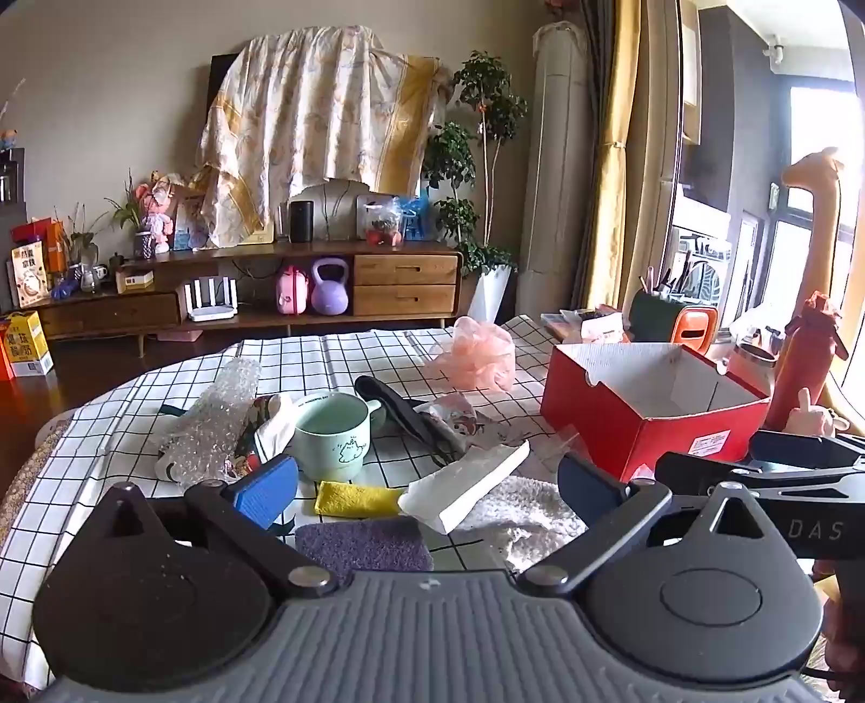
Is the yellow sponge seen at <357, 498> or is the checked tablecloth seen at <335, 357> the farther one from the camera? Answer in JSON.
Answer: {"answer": "checked tablecloth"}
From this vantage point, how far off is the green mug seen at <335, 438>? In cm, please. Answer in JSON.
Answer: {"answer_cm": 38}
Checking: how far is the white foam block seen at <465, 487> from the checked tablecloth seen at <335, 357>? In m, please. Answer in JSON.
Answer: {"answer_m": 0.42}
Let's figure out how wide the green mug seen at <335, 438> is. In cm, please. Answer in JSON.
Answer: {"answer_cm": 8}
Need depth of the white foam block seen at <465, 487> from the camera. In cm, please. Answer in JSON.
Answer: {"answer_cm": 35}
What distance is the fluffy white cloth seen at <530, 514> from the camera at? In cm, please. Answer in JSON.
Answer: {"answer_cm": 33}
